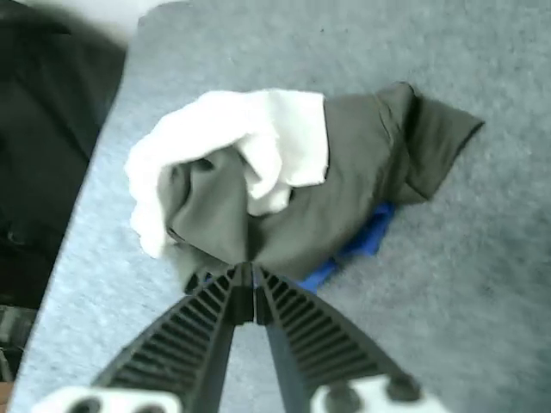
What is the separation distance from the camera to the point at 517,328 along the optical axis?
246 millimetres

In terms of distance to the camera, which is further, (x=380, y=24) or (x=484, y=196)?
(x=380, y=24)

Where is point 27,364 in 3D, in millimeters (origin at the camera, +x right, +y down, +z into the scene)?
(-278, 178, 439)

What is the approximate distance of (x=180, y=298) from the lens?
375 mm

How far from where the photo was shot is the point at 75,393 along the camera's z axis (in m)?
0.07

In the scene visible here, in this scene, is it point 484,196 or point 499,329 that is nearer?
point 499,329

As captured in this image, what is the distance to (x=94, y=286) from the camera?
0.43 m

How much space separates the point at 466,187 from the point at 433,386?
14.3cm

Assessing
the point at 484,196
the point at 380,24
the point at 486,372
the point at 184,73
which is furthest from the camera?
the point at 184,73

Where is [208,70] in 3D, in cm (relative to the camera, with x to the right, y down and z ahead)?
(-8.2, -17.2, 49.0)

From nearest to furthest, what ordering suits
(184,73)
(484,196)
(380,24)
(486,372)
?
(486,372) → (484,196) → (380,24) → (184,73)

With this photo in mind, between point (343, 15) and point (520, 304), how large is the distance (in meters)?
0.33

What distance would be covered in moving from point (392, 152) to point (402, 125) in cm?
2.7

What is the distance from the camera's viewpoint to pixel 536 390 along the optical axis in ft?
0.76

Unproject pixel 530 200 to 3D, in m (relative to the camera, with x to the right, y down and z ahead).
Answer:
(0.177, -0.004, 0.268)

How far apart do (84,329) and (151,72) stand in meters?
0.35

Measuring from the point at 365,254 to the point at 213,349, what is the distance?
230mm

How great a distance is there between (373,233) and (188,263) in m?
0.15

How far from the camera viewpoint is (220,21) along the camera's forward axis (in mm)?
516

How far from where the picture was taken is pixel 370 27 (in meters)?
0.39

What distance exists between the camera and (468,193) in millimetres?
288

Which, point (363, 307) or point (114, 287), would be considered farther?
point (114, 287)

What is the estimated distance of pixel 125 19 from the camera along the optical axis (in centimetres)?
62.9
